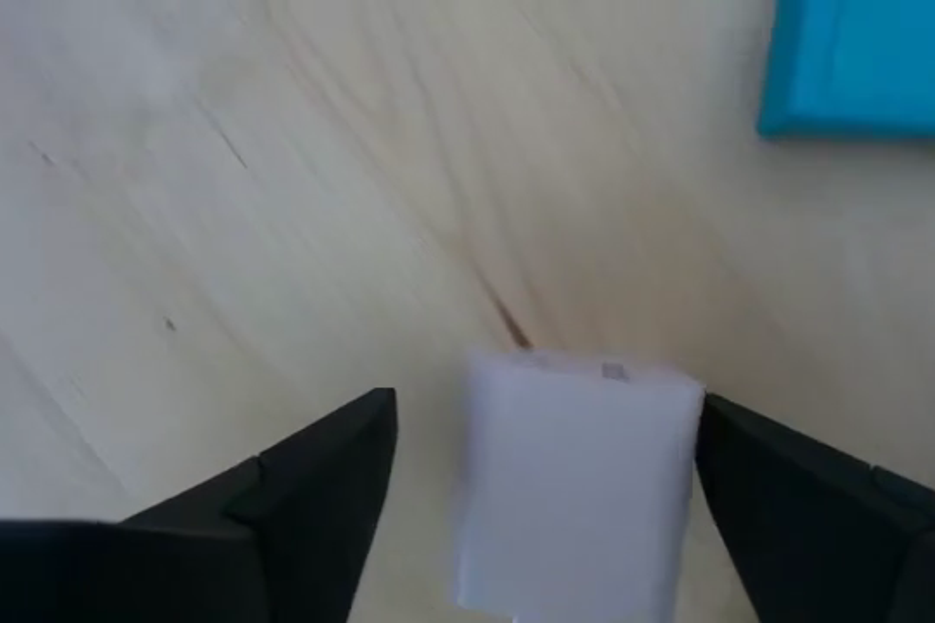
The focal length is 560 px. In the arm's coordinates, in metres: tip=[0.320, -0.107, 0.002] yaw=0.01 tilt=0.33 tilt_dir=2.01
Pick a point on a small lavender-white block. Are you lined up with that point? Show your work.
Small lavender-white block: at (575, 476)
Going straight down, the gripper lands at: (541, 414)
Gap right in the picture: about 0.006 m
Gap up in the picture: about -0.005 m
Picture right, in the arm's axes = (cos(yaw), sin(yaw)) = (cos(0.01), sin(0.01)) = (1.000, 0.010)
Picture up, in the arm's axes = (-sin(yaw), cos(yaw)) = (-0.010, 1.000)
Move = gap right * picture right + gap up * picture up = 0.006 * (1.000, 0.010) + (-0.005) * (-0.010, 1.000) = (0.006, -0.005) m
Target = tip + move = (0.320, -0.107) + (0.006, -0.005) = (0.326, -0.112) m
Distance to move = sqrt(0.006^2 + (-0.005)^2) = 0.008 m
Lined up (within 0.02 m)? 0.008 < 0.02, so yes
